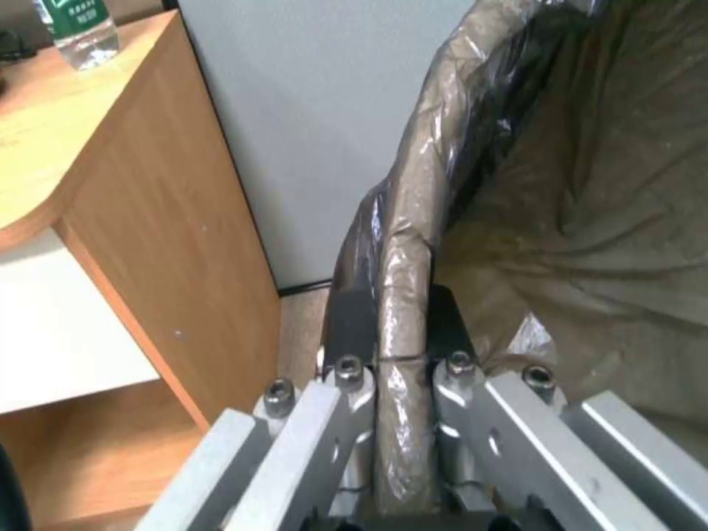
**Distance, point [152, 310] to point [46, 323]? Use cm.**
8.1

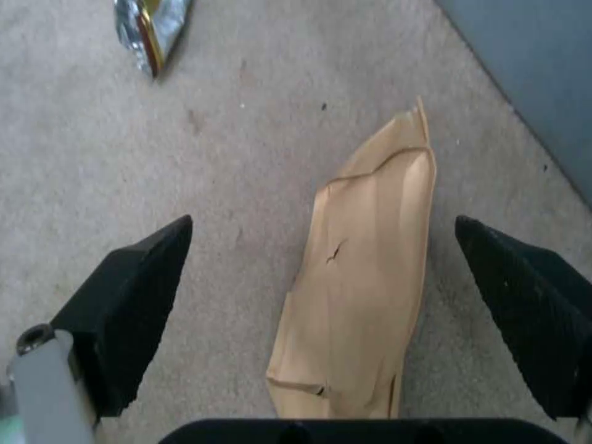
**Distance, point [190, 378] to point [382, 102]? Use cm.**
23.5

